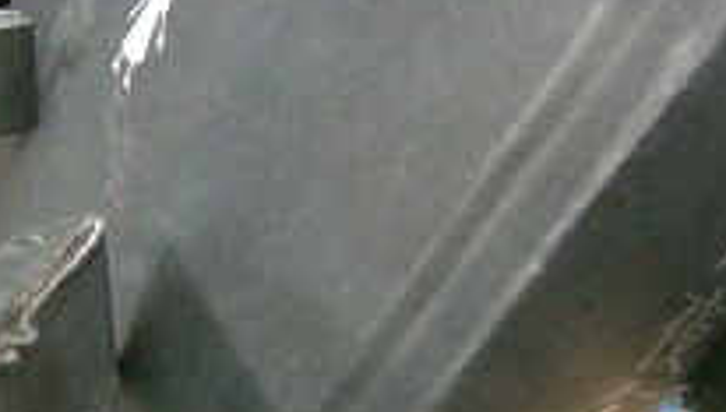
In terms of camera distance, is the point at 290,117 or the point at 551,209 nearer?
the point at 551,209

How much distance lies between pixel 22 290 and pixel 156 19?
4.7 cm

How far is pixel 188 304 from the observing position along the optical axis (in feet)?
0.277

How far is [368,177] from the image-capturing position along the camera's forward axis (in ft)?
0.228

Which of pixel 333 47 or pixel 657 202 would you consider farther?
pixel 333 47

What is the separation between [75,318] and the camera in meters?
0.079

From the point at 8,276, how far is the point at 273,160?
0.094 feet

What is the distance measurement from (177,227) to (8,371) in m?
0.028

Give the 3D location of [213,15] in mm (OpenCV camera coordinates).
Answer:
(-19, -24, 95)

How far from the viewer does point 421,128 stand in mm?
66

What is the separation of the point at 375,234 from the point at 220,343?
0.023 meters

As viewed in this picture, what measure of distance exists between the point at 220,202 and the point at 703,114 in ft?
0.168

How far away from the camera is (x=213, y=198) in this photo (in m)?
0.086

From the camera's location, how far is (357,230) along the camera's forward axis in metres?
0.069

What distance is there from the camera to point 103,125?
0.359 ft

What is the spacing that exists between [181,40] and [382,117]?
0.134ft

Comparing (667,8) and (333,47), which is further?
(333,47)

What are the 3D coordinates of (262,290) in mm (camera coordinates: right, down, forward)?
(-10, 8, 76)

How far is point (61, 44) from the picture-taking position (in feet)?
0.451

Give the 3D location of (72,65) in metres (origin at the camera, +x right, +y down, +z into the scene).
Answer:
(-0.050, -0.024, 0.128)

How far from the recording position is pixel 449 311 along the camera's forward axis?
5.9 cm
